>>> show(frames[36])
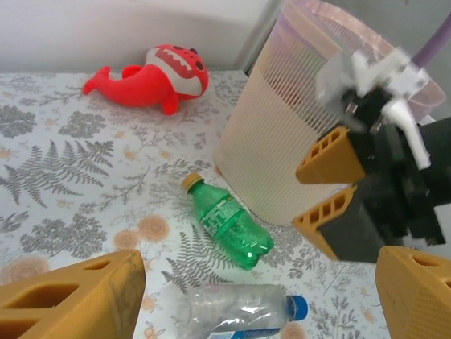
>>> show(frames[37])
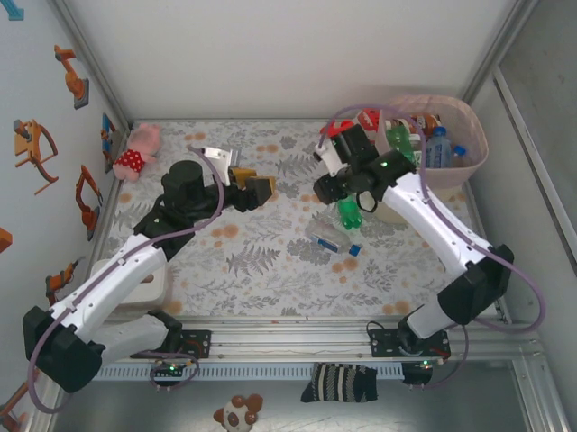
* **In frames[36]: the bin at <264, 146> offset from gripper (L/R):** right by 1 centimetre
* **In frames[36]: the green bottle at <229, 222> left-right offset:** left by 4 centimetres
